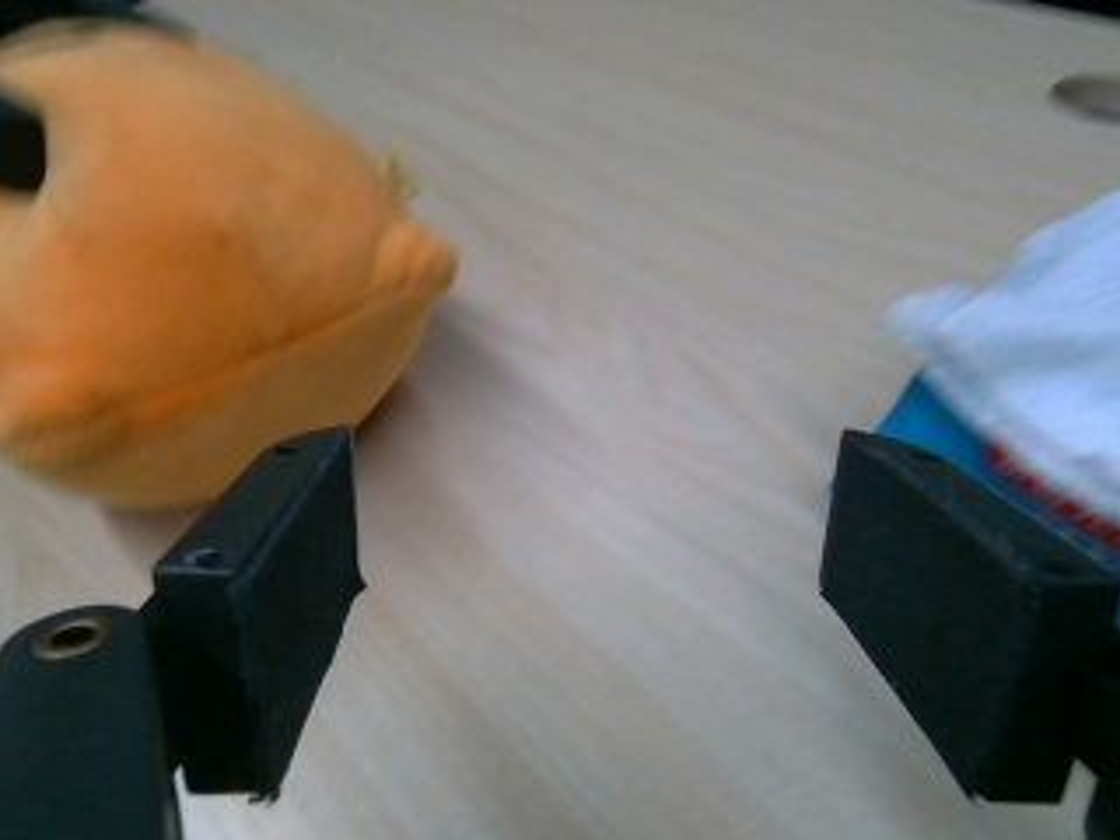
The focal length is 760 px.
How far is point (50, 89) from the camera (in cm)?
16.5
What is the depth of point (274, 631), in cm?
7.1
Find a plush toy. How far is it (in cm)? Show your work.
Pixel: (169, 306)
Opposite edges: (26, 468), (272, 85)
Apparent size = √((272 − 26)² + (468 − 85)²) = 455 px
Real size ≈ 10.6 cm
Depth = focal length × real size ÷ apparent size = 760 × 10.6 ÷ 455 = 17.7 cm
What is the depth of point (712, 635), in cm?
17.8
